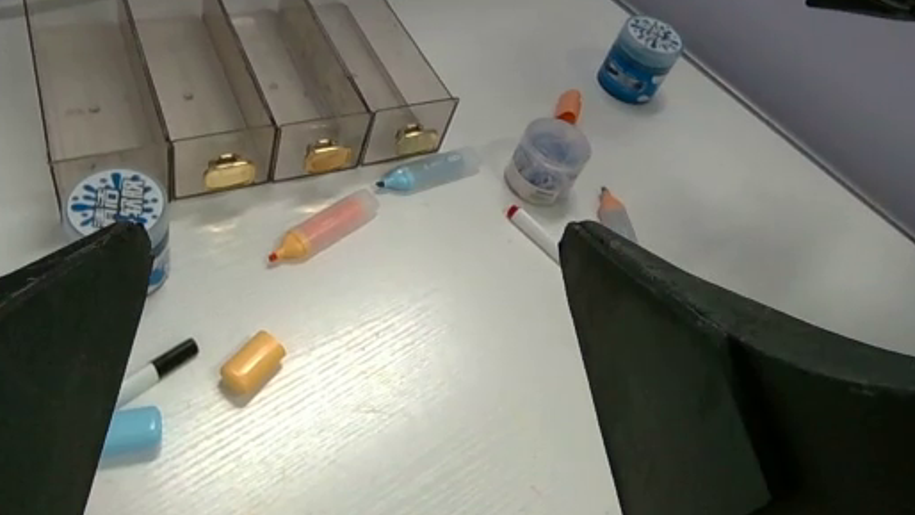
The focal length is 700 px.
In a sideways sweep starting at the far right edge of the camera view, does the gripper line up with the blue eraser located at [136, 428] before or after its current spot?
after
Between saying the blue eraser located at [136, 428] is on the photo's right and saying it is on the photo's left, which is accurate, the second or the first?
the second
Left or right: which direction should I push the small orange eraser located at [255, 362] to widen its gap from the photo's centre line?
left
